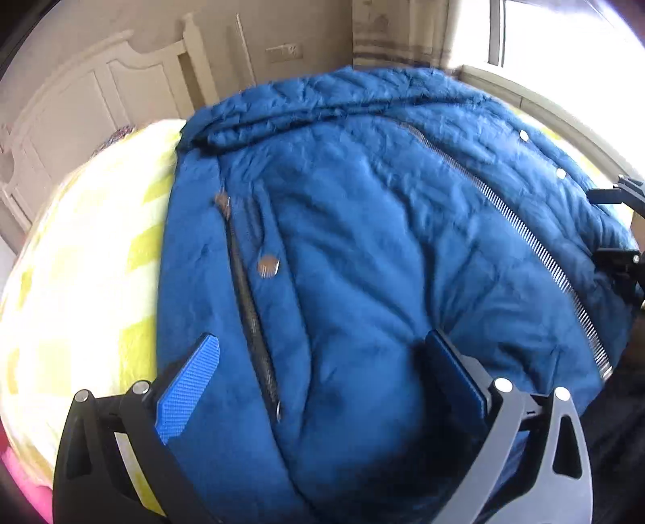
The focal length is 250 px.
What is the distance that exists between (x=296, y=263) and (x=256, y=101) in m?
0.254

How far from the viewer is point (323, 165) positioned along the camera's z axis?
18.2 centimetres

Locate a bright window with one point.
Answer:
(564,61)

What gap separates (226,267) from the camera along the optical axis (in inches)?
5.74

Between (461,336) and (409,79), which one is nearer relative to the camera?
(461,336)

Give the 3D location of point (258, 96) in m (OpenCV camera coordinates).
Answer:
(-0.088, -0.234, 0.276)

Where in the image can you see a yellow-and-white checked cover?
(81, 282)

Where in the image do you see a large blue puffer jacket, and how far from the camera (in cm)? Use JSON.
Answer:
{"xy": [363, 242], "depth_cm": 13.4}

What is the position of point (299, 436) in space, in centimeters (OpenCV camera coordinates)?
(-1.0, 7.1, 8.7)

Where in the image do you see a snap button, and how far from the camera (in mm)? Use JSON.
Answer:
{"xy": [268, 266], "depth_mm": 139}

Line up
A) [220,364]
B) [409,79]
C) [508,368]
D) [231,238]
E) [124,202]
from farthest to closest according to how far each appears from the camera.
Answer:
[409,79]
[124,202]
[231,238]
[220,364]
[508,368]

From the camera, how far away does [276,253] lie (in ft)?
0.471

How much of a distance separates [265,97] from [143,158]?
234 mm

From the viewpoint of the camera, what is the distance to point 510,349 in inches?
3.30

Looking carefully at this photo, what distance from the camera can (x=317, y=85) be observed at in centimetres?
28.5

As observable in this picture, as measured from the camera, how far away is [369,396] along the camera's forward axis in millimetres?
91

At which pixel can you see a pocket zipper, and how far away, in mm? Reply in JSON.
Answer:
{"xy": [250, 306], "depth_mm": 127}

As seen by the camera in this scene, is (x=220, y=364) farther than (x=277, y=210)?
No

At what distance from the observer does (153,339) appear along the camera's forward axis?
0.139 meters

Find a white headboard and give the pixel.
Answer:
[101, 101]

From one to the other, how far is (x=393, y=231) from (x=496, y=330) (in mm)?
77

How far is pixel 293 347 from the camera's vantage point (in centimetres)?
10.9

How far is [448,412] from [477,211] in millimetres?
122
